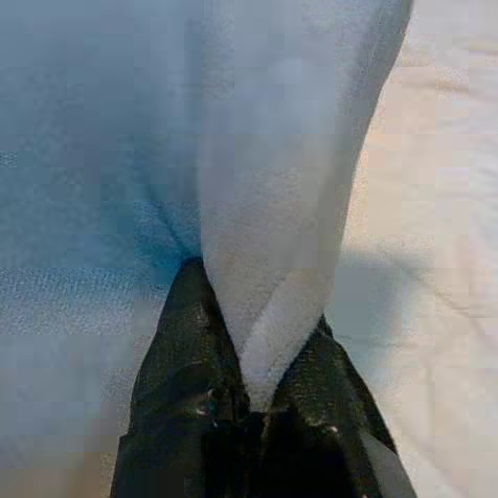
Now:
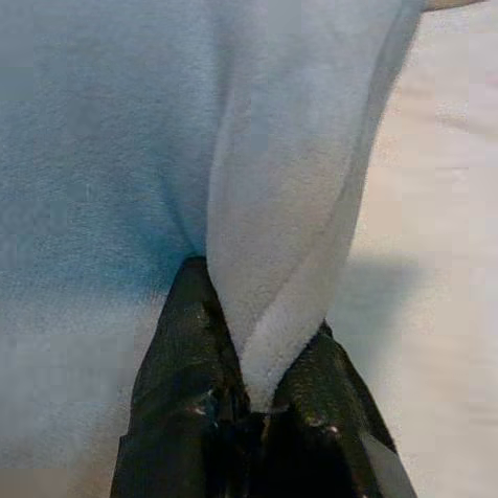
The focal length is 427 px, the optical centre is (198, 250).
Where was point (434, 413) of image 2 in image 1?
[434, 312]
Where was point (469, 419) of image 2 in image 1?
[461, 313]
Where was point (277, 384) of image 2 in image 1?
on the gripper
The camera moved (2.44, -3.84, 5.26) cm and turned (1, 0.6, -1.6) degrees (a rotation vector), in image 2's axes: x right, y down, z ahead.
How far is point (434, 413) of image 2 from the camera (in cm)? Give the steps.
In image 1: (434, 312)
Lens distortion: small
Without the rotation = (434, 312) rotated by (-1, -0.6, 1.6) degrees = (427, 326)
Parallax in y = 326 - 413 = -87 px
Pixels from centre = 326 - 250 = 76 px
Depth = (focal length × move down - pixels from centre × move ahead) / parallax = (427 × (-3.84) - 76 × 5.26) / (-87) = (-1639.68 - 399.76) / (-87) = -2039.44 / (-87) = 23.4 cm
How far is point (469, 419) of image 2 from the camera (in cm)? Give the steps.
In image 1: (461, 313)
Lens distortion: small
Without the rotation = (461, 313) rotated by (-1, -0.6, 1.6) degrees = (454, 327)
Parallax in y = 327 - 419 = -92 px
Pixels from centre = 327 - 250 = 77 px
Depth = (focal length × move down - pixels from centre × move ahead) / parallax = (427 × (-3.84) - 77 × 5.26) / (-92) = (-1639.68 - 405.02) / (-92) = -2044.7 / (-92) = 22.2 cm
